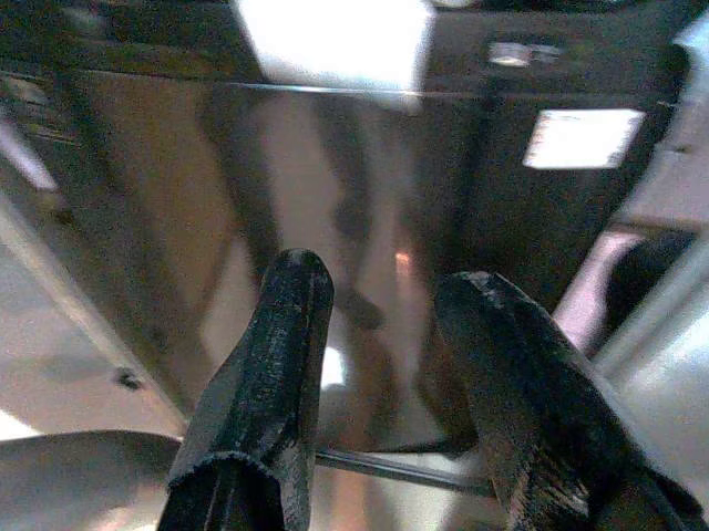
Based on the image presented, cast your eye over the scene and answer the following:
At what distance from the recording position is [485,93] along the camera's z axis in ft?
0.987

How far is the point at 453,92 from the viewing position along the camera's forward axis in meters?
0.301

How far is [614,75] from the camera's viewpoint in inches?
11.28

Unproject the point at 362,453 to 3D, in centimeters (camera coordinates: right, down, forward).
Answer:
(2.3, 37.6, 83.3)

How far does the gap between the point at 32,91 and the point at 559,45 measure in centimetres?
42.2

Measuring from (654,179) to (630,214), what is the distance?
0.115ft

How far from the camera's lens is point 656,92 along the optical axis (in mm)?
291

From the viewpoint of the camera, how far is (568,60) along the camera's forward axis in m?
0.283

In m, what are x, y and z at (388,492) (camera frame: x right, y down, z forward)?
(0.069, 0.439, 0.807)

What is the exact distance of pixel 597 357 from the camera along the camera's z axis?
1.446 feet

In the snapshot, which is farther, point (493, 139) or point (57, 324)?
point (57, 324)

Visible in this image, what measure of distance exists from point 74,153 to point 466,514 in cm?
81.2

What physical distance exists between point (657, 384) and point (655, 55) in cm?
29.7

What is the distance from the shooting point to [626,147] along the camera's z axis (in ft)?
1.049

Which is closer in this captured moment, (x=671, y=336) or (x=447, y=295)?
(x=447, y=295)

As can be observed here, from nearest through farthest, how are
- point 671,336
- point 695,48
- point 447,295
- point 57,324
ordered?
point 447,295 < point 695,48 < point 671,336 < point 57,324

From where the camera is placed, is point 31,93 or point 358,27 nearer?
point 358,27

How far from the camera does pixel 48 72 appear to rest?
36.3cm

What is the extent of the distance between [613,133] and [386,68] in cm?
16.9

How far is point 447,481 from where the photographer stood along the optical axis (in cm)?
80.9

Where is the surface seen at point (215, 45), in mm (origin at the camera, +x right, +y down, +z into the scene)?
(-94, -146, 307)

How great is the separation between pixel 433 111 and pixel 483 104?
0.034 m

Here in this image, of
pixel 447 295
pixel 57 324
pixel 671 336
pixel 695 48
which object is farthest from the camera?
pixel 57 324
